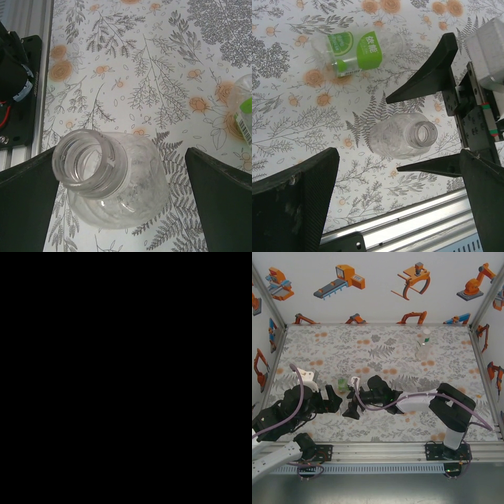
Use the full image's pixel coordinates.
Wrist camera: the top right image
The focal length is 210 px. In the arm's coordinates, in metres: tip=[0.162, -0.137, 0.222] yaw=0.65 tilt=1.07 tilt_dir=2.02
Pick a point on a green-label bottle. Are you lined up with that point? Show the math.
Green-label bottle: pixel (356, 49)
Where the gripper would land if lowered straight down: (357, 157)
Error right in the picture ≈ -0.015 m
Error up in the picture ≈ 0.157 m
Picture right, in the arm's axes = (cos(yaw), sin(yaw)) = (cos(0.65), sin(0.65)) = (0.796, 0.605)
Picture up, in the arm's axes = (-sin(yaw), cos(yaw)) = (-0.605, 0.796)
Move = error right × picture right + error up × picture up = -0.015 × (0.796, 0.605) + 0.157 × (-0.605, 0.796) = (-0.107, 0.116) m
New position = tip + move = (0.162, -0.137) + (-0.107, 0.116) = (0.055, -0.021) m
Distance to move = √((-0.107)² + 0.116²) = 0.158 m
Lined up (within 0.02 m)? 0.158 ≥ 0.02, so no
